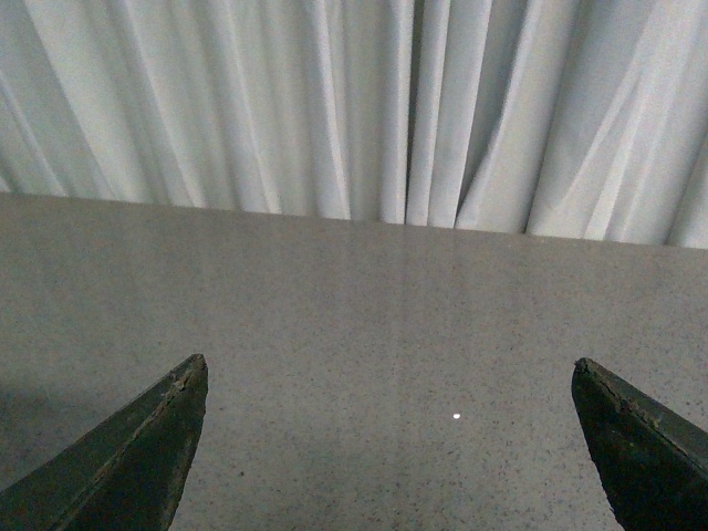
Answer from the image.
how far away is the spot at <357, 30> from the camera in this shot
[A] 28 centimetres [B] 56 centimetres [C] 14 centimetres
[B] 56 centimetres
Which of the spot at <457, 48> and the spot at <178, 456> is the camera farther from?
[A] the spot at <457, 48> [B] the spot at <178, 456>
[A] the spot at <457, 48>
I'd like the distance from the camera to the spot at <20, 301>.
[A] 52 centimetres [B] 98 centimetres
[A] 52 centimetres
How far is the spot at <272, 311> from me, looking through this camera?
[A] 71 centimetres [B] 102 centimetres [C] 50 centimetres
[C] 50 centimetres
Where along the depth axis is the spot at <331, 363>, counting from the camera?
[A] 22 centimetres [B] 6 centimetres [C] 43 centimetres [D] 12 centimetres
[C] 43 centimetres
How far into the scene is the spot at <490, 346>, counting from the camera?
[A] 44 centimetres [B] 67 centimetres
[A] 44 centimetres
